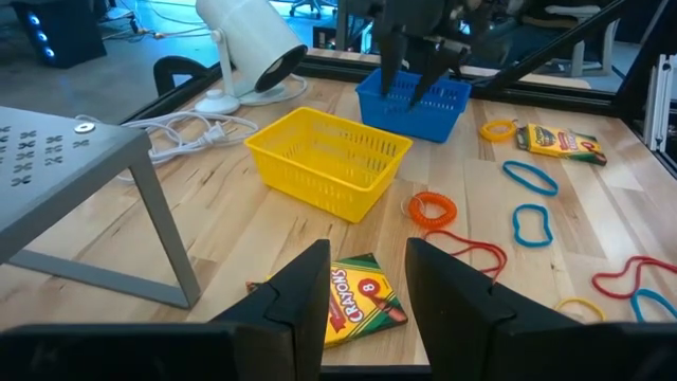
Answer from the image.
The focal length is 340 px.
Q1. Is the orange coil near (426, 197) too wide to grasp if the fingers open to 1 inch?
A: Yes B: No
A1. A: Yes

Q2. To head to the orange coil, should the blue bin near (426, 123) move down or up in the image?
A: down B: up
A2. A: down

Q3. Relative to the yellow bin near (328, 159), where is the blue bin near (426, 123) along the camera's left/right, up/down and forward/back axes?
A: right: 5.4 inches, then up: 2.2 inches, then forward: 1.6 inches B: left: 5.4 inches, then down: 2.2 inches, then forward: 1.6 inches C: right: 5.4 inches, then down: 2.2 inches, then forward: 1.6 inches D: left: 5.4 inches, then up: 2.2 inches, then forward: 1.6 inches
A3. A: right: 5.4 inches, then up: 2.2 inches, then forward: 1.6 inches

